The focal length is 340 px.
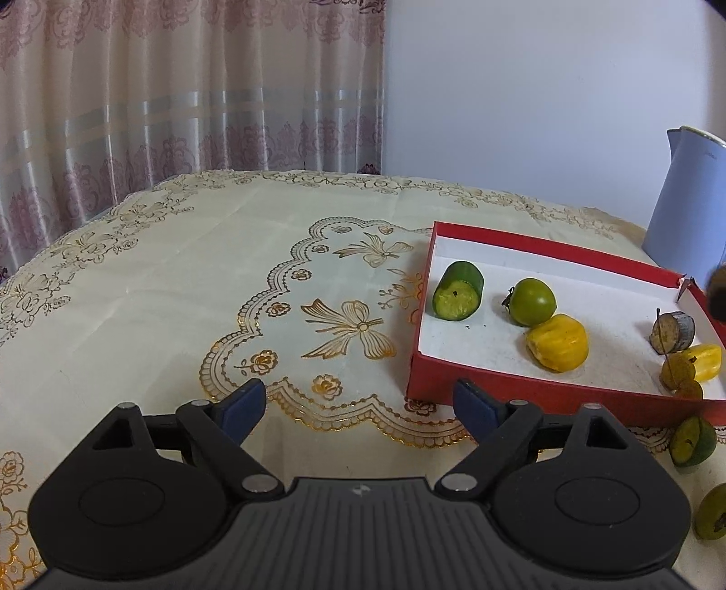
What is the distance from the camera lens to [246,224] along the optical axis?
37.5 centimetres

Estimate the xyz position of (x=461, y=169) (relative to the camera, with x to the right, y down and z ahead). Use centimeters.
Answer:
(35.8, -46.8, 111.0)

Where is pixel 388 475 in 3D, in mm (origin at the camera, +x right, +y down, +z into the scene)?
(13, 80, 142)

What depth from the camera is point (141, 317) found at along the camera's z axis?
0.744ft

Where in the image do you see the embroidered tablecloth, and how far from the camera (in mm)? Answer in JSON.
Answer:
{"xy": [181, 282], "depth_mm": 269}

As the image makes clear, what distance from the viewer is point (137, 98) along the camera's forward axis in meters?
0.56

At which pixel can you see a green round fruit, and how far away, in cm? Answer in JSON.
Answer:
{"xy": [533, 301], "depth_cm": 21.6}

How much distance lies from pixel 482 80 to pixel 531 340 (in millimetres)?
1075

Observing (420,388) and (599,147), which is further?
(599,147)

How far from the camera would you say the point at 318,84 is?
0.94 metres

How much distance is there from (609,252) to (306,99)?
93.9 cm

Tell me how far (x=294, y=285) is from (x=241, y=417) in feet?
0.57

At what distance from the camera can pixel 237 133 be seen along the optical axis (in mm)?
817

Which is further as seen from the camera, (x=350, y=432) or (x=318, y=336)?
(x=318, y=336)

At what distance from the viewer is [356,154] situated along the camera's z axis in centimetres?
120.7

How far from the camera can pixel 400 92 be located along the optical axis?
1.08m

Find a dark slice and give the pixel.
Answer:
(672,332)

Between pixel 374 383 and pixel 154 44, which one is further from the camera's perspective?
pixel 154 44

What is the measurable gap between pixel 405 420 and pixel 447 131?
114.9 cm

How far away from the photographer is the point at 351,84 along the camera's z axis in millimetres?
1032
